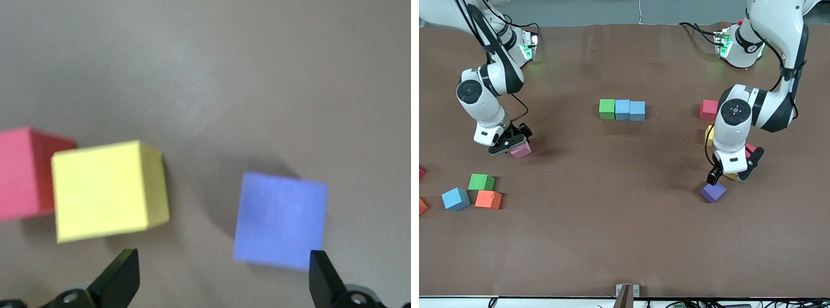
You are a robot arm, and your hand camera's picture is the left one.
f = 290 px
In gripper-forward terms, how far away is the red block at [26, 173] from the tips?
About 1.7 inches.
Which way and how far, horizontally and vertically, to line the fingers up with the purple block at [280, 218]?
1.4 inches to the right, then 0.7 inches up.
Looking at the image, is the red block at [26, 173] situated on the gripper's left or right?
Left.
If we only count the gripper's forward direction, how far is the yellow block at [105, 189] from the fingertips?
About 1.6 inches.
Would the hand remain short of the purple block at [280, 218] following a 3 inches forward move along its axis? True or false?
False.
Side of the yellow block at [105, 189] with respect to the end effector: left or right?
Left.
